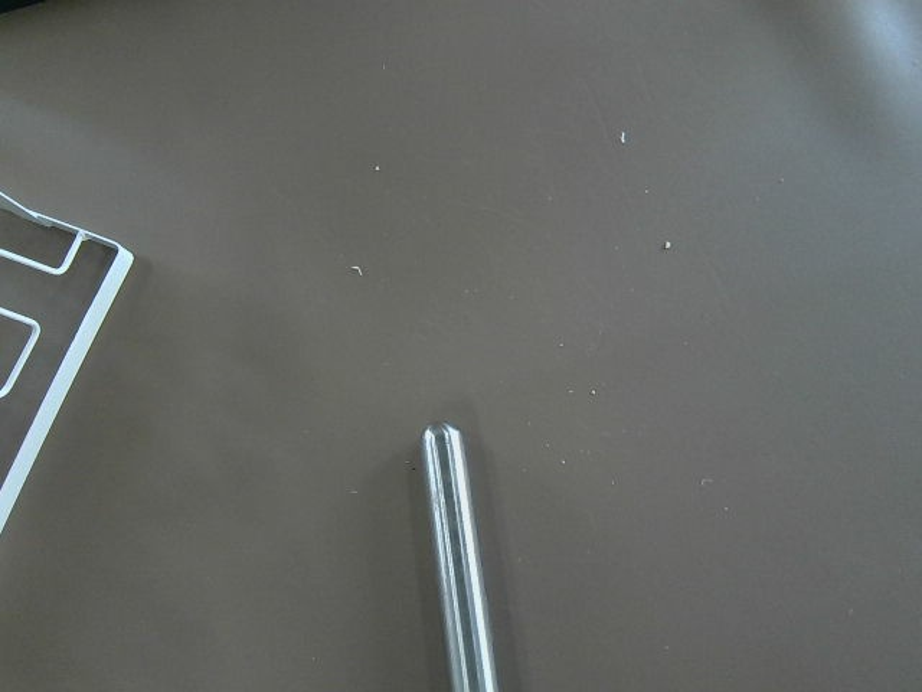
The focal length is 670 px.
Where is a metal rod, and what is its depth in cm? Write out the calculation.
Pixel: (468, 640)
Endpoints: (437, 561), (479, 556)
Apparent size = √((479 − 437)² + (561 − 556)²) = 42 px
Physical size ≈ 2.1 cm
Distance = focal length × physical size ÷ apparent size = 670 × 2.1 ÷ 42 = 33.5 cm
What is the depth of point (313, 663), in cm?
33.4
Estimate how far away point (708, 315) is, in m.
0.38
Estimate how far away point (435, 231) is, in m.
0.39
